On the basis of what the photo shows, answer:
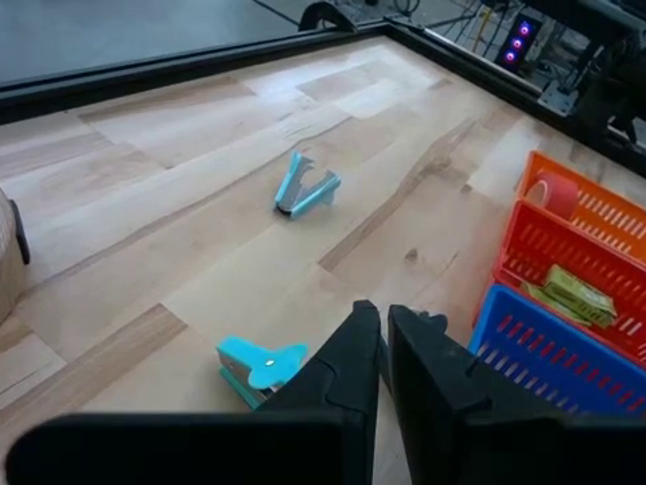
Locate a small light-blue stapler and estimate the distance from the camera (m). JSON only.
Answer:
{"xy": [259, 364], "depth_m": 0.213}

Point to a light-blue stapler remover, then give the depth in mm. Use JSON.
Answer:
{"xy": [302, 202], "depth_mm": 343}

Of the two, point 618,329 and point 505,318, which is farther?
point 618,329

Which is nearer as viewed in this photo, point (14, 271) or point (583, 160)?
point (14, 271)

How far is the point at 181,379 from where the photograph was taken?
0.236m

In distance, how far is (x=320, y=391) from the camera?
0.064 metres

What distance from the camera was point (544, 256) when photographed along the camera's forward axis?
0.355 metres

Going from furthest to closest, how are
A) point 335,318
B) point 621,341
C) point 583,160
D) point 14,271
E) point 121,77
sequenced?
1. point 583,160
2. point 121,77
3. point 621,341
4. point 335,318
5. point 14,271

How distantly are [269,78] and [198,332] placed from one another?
36.3 centimetres

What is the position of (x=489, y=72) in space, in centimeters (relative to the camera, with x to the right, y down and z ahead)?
(29.6, -30.3, 76.1)

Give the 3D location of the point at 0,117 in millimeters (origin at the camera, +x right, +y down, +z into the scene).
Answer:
(-247, -96, 345)

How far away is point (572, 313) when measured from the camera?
13.67 inches

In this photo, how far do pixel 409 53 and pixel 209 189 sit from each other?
0.557 m

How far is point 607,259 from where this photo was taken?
13.08 inches

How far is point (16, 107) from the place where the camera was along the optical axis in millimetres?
355

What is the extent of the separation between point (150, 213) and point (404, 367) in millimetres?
270

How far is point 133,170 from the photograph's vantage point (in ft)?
1.117

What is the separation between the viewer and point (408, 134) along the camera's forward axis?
51.3 centimetres
